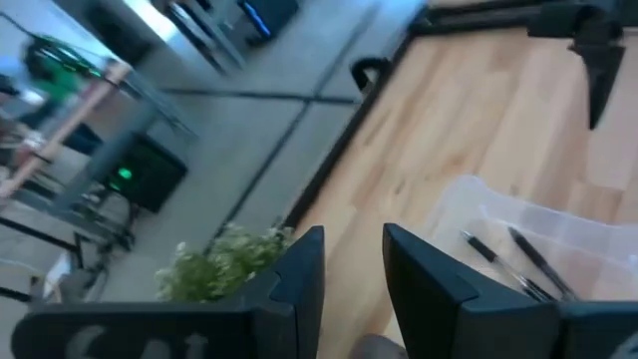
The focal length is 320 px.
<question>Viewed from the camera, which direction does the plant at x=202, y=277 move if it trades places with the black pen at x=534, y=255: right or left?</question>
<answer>right</answer>
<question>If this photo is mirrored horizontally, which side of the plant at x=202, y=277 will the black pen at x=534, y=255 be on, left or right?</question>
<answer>left</answer>
